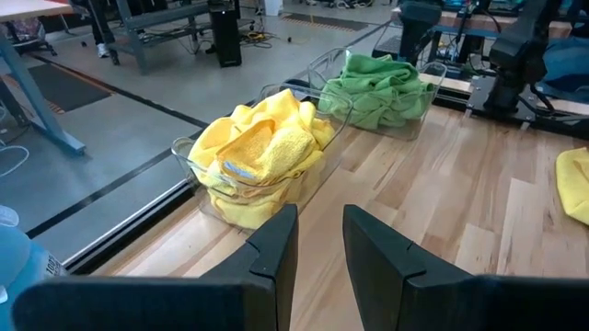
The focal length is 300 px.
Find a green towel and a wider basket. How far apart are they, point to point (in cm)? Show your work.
Green towel: pixel (379, 83), depth: about 56.4 cm
Wider basket: pixel (237, 201), depth: about 37.2 cm
Offset in the image plane: about 30.8 cm
Depth offset = 56.4 - 37.2 = 19.2 cm
Total distance = sqrt(offset in the image plane^2 + depth offset^2) = sqrt(30.8^2 + 19.2^2) = 36.3 cm
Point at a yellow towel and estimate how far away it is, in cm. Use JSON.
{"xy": [573, 159], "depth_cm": 50.6}
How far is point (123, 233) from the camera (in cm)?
38.9
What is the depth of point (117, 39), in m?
3.535
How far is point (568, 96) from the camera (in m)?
1.679
